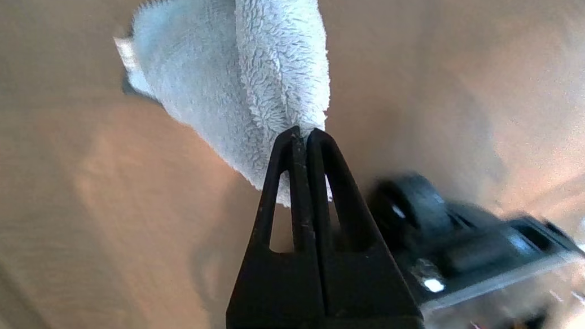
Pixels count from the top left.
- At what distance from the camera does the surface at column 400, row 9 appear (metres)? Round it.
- It's roughly 0.48 metres from the lens.
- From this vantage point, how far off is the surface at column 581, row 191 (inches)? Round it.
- 34 inches or so.
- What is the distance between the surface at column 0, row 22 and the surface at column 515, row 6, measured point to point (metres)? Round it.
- It comes to 0.63 metres.
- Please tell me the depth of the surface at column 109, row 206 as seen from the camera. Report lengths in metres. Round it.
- It's roughly 0.48 metres from the lens.
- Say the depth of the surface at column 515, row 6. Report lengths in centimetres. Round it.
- Somewhere near 54 centimetres.
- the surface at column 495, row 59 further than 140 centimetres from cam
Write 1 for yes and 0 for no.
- 0
